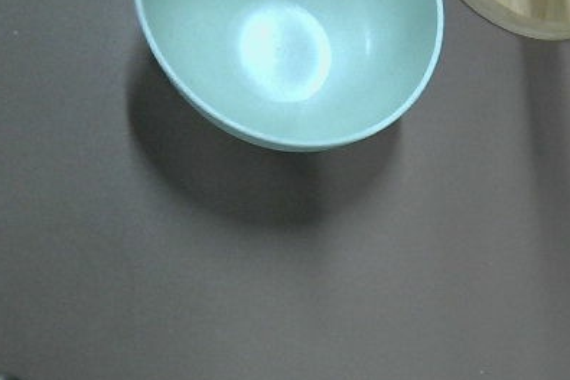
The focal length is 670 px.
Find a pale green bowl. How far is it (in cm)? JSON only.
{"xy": [300, 41], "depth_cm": 33.2}
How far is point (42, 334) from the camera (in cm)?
29.2
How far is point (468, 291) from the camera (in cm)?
35.4
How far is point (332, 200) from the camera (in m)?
0.337
